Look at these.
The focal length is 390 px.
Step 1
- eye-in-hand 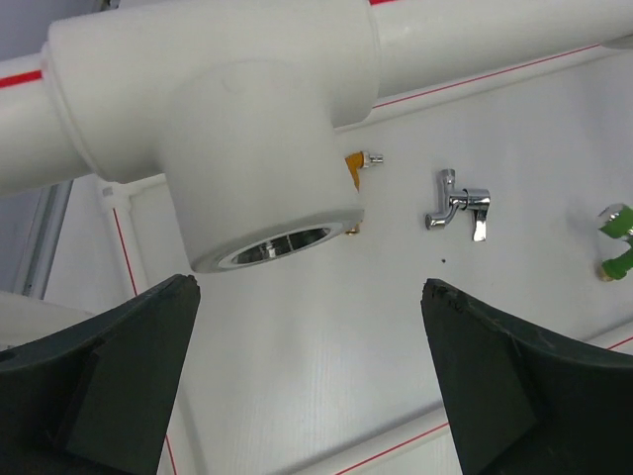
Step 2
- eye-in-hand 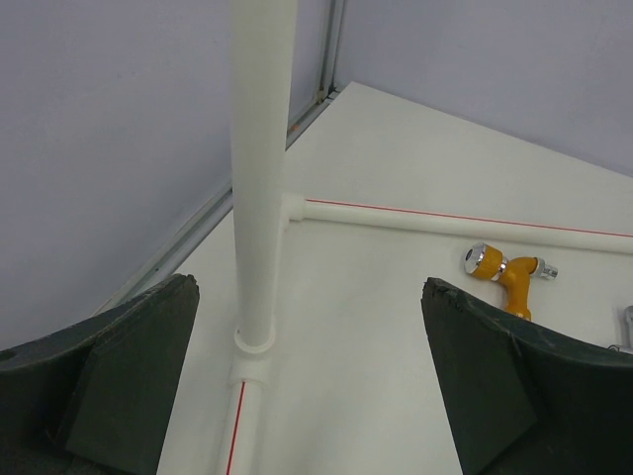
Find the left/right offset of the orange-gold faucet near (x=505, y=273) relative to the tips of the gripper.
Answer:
21.0 cm to the right.
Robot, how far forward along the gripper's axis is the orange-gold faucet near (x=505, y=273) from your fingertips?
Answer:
15.9 cm.
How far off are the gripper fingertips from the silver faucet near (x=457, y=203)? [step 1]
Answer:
38.3 cm.
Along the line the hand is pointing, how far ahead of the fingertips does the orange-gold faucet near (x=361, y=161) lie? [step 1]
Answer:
30.5 cm.
